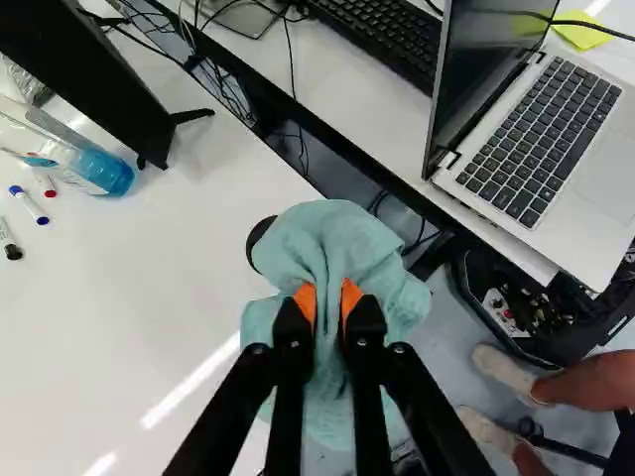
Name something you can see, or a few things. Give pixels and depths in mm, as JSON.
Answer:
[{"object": "white counter", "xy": [109, 317], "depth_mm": 330}, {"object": "bunched green towel", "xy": [337, 233], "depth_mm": 165}, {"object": "monitor", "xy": [80, 59], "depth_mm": 215}, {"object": "open laptop", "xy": [536, 130], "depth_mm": 306}]

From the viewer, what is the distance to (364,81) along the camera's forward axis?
1.241 feet

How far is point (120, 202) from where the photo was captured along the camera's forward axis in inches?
14.92

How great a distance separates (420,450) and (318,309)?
8.2cm

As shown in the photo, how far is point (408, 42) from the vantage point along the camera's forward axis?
1.165 feet

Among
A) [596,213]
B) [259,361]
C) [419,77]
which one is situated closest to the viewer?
[259,361]

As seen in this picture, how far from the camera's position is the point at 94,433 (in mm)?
291

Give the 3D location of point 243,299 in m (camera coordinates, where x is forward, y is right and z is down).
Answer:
(0.316, -0.110, 0.069)

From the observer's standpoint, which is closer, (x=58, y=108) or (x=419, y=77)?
(x=419, y=77)

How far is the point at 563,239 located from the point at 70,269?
2.211ft

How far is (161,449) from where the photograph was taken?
0.28 metres

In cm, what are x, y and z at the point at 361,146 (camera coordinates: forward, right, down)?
(34.9, 5.2, -15.0)

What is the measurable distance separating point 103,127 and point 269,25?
35.8 centimetres

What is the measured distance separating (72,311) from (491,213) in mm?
587

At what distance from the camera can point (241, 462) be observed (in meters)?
0.27

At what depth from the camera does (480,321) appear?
0.98 m

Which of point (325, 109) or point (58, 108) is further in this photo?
point (58, 108)

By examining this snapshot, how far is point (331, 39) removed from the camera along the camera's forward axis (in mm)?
410
